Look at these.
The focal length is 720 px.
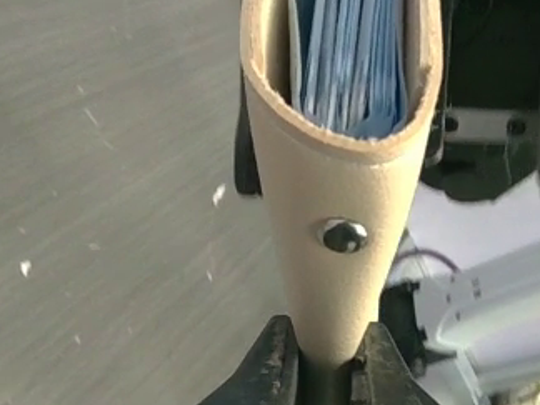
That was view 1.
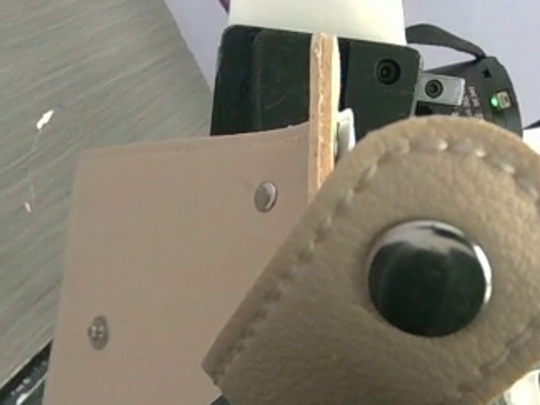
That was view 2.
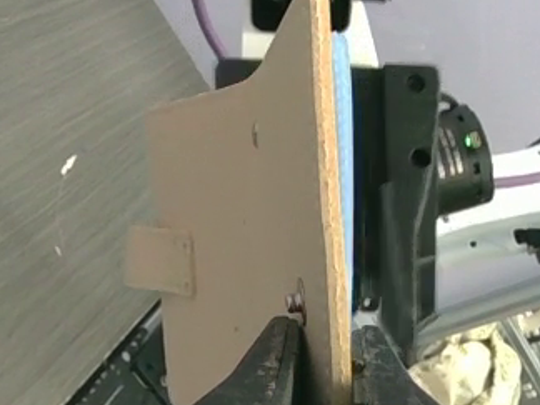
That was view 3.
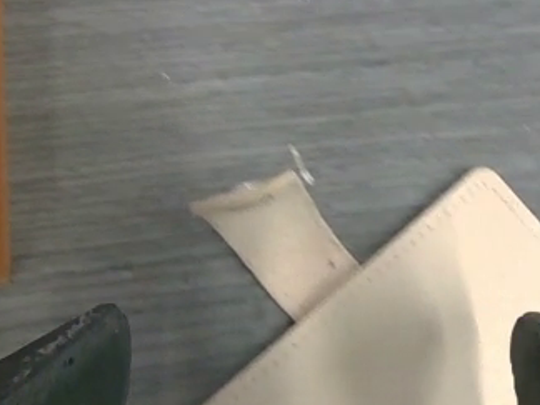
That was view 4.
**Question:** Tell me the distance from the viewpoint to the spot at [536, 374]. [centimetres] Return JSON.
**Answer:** {"result_cm": 12.6}

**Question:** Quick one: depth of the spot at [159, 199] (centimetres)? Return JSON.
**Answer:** {"result_cm": 17.7}

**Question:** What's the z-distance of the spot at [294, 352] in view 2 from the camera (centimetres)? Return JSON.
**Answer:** {"result_cm": 6.9}

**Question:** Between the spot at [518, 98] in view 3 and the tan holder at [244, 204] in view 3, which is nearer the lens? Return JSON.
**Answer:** {"result": "tan holder at [244, 204] in view 3"}

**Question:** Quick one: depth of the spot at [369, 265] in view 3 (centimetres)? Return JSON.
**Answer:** {"result_cm": 24.5}

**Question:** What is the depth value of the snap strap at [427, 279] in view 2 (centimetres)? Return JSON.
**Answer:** {"result_cm": 6.2}

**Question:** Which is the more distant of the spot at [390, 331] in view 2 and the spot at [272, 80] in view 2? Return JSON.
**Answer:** {"result": "spot at [272, 80] in view 2"}

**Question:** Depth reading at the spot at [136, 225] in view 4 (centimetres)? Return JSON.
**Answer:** {"result_cm": 17.6}

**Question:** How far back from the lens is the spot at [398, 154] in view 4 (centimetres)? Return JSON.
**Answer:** {"result_cm": 18.4}

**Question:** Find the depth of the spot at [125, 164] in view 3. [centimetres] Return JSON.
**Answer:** {"result_cm": 74.5}

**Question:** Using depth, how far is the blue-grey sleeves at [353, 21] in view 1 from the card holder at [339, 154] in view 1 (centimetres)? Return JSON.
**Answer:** {"result_cm": 2.7}

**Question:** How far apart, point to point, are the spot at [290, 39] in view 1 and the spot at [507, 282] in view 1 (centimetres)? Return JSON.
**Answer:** {"result_cm": 52.9}

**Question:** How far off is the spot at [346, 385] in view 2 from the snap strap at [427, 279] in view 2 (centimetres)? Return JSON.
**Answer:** {"result_cm": 1.4}

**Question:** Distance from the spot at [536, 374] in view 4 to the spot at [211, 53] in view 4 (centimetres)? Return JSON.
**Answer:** {"result_cm": 11.1}

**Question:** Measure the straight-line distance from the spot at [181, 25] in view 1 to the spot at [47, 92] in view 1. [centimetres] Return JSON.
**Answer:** {"result_cm": 20.9}

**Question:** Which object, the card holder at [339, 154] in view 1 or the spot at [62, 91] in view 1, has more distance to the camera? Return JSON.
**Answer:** {"result": "spot at [62, 91] in view 1"}

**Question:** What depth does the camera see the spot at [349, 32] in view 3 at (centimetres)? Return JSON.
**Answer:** {"result_cm": 30.6}

